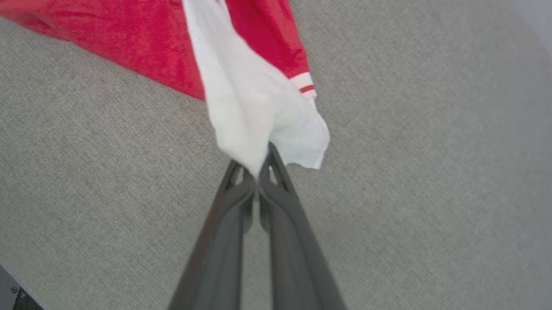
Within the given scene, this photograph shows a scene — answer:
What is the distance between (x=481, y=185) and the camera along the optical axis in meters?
0.26

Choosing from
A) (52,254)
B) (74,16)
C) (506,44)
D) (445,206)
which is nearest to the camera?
(74,16)

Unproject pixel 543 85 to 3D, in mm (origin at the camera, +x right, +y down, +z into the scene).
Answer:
(274, -71, 289)

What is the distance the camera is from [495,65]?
266 millimetres

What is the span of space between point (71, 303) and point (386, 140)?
26.5 cm

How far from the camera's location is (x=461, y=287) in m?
0.25

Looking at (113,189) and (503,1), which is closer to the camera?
(113,189)

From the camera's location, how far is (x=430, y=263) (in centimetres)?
24.1

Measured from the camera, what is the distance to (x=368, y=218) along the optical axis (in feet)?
0.74

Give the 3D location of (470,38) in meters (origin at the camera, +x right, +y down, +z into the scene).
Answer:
(0.180, -0.108, 0.258)

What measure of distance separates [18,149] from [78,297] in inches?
4.45

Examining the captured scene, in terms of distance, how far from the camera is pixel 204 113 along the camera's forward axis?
0.19 m

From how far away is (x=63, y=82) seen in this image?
0.565 feet

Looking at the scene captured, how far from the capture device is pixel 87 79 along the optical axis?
175 millimetres

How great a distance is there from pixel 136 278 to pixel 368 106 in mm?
215

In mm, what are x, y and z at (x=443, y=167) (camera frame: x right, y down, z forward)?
(140, 10, 243)

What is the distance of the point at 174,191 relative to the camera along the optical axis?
19.1 cm

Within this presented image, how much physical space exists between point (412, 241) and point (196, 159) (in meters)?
0.18

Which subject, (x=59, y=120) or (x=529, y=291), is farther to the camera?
(x=529, y=291)

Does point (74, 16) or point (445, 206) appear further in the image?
point (445, 206)

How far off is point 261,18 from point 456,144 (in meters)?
0.20

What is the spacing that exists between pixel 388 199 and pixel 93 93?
23.3 centimetres

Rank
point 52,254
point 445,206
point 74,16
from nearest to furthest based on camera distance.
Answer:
point 74,16 → point 52,254 → point 445,206
